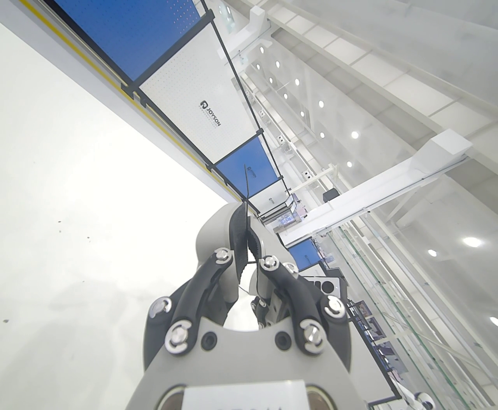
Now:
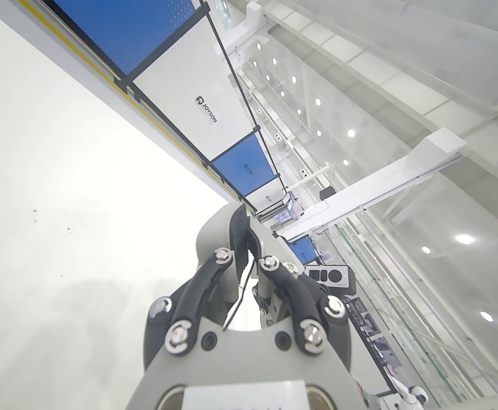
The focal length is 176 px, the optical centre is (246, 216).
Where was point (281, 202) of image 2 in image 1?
[284, 204]
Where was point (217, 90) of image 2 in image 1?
[221, 94]
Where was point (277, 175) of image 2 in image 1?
[281, 177]
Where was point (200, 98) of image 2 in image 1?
[204, 102]
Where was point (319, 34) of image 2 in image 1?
[322, 37]
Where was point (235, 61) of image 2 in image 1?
[238, 65]
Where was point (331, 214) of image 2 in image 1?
[335, 217]
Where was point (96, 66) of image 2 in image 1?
[103, 72]
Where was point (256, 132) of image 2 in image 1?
[260, 135]
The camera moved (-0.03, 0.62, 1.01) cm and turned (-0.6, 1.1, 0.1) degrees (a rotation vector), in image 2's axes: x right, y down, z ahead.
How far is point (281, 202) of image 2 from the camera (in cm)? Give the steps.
In image 1: (284, 204)
Lens distortion: small
With the camera's turn undone = (284, 204) rotated by (0.6, -1.1, -0.1) degrees = (280, 202)
Disparity in x = 280 − 281 = -1 px, too small to triangulate
Estimated depth ≈ 338.9 cm
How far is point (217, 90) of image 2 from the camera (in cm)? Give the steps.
In image 1: (221, 94)
Lens distortion: small
With the camera's turn undone = (221, 94) rotated by (0.6, -1.1, -0.1) degrees = (217, 91)
Disparity in y = 91 − 90 = 1 px, too small to triangulate
Estimated depth ≈ 181.1 cm
